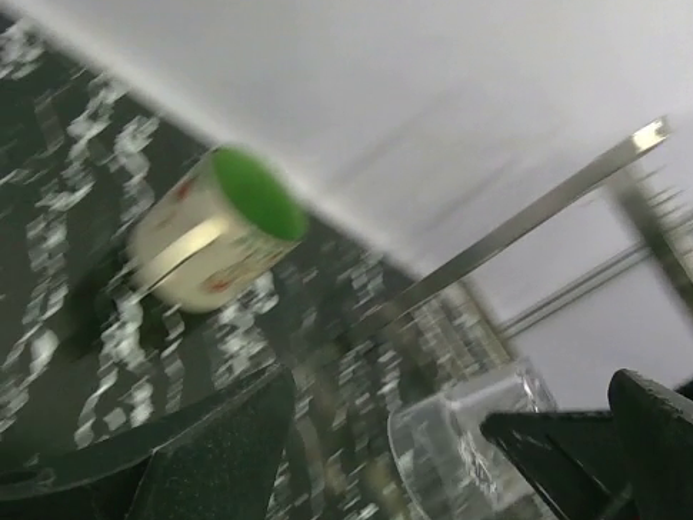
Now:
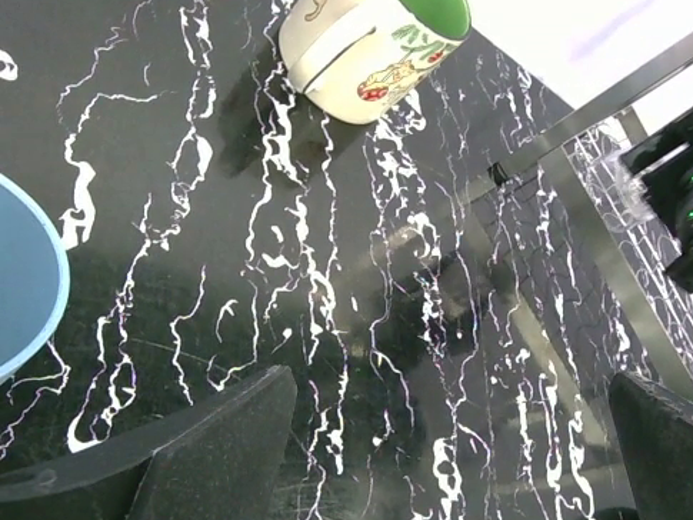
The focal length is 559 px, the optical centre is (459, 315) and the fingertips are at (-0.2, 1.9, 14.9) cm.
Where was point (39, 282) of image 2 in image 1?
out of view
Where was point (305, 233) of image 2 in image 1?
[149, 412]
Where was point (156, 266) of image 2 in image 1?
out of view
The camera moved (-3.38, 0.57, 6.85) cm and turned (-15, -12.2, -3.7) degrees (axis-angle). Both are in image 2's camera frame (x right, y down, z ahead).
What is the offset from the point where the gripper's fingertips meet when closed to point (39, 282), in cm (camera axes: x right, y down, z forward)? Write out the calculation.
In image 1: out of view, so can't triangulate
Estimated depth ≈ 17.7 cm
Right of the camera ≈ -13.5 cm
Down from the camera ≈ -1.1 cm
From the fingertips = (right, down, depth) − fingertips = (-13.5, -1.1, 17.7) − (-0.2, 1.9, 14.9) = (-13.3, -3.0, 2.8) cm
Between the fingers? no
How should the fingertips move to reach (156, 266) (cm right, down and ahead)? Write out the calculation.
In image 1: out of view, so can't triangulate
Estimated depth ≈ 29.8 cm
Right of the camera = (x − centre x) × depth ÷ focal length = (156 − 459) × 29.8 ÷ 559 = -16.2 cm
Down from the camera = (y − centre y) × depth ÷ focal length = (266 − 315) × 29.8 ÷ 559 = -2.6 cm
From the fingertips = (right, down, depth) − fingertips = (-16.2, -2.6, 29.8) − (-0.2, 1.9, 14.9) = (-16.0, -4.5, 14.9) cm
Between the fingers? no
